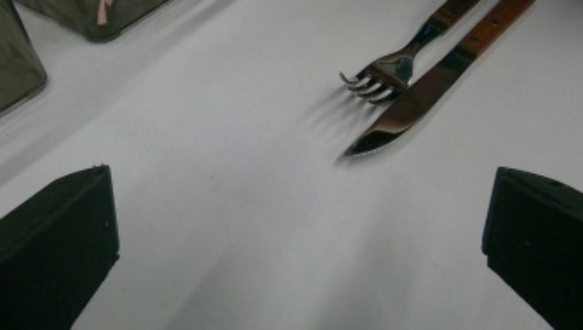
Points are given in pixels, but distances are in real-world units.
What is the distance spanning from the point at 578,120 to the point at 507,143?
1.91 inches

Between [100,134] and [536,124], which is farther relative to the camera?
[536,124]

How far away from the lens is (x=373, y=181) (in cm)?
16.2

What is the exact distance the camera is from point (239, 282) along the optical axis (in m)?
0.13

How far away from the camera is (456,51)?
0.21m

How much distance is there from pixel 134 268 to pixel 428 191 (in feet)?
0.39

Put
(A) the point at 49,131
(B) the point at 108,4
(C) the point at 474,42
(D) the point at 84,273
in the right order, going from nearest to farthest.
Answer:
(D) the point at 84,273
(A) the point at 49,131
(B) the point at 108,4
(C) the point at 474,42

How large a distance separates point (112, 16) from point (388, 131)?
0.15 m

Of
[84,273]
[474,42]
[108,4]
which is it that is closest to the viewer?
[84,273]

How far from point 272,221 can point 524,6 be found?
8.49 inches

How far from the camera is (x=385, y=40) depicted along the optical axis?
0.733 feet

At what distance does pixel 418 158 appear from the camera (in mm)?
173

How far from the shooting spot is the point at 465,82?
0.685 ft

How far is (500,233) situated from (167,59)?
6.64 inches

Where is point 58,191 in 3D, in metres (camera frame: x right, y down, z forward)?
(-0.044, 0.005, 0.068)

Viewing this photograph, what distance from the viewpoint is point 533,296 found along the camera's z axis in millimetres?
78

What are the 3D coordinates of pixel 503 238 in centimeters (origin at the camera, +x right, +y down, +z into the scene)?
(4.4, 1.5, 8.3)

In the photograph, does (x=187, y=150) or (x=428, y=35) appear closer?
(x=187, y=150)

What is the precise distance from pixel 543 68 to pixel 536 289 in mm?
195

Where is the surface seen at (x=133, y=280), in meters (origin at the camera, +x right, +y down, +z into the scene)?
(-0.054, 0.039, 0.126)

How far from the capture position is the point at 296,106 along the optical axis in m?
0.18

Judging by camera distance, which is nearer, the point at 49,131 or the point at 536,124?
the point at 49,131

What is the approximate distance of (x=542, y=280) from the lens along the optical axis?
0.07m
